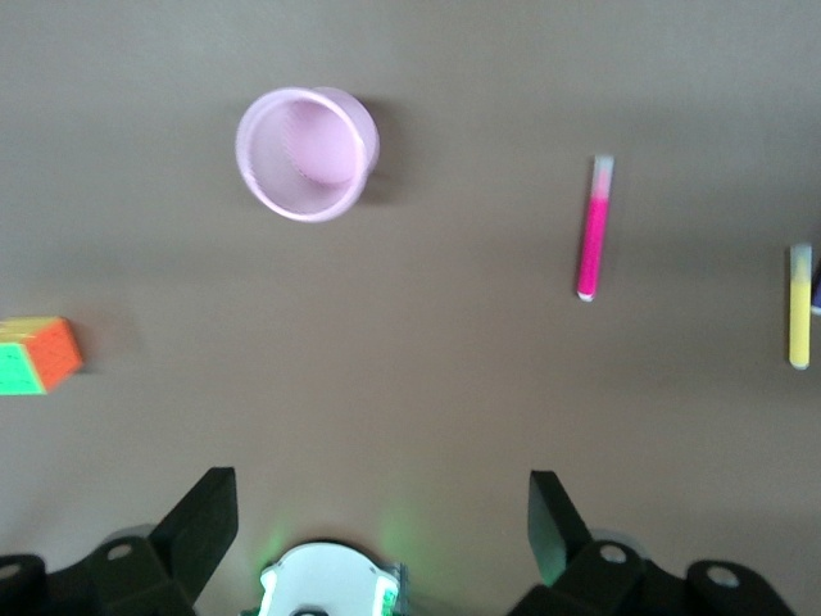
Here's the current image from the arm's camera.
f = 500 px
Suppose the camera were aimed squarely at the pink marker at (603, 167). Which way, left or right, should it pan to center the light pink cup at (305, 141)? Left
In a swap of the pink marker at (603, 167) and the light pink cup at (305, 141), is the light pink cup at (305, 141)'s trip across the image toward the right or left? Right
